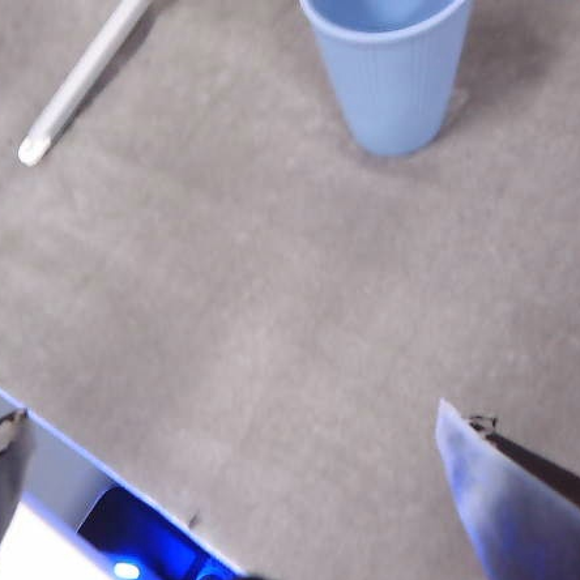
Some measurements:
how far from the cup at (389, 51) are the gripper tips right now
A rough figure will do.
Approx. 203 mm.
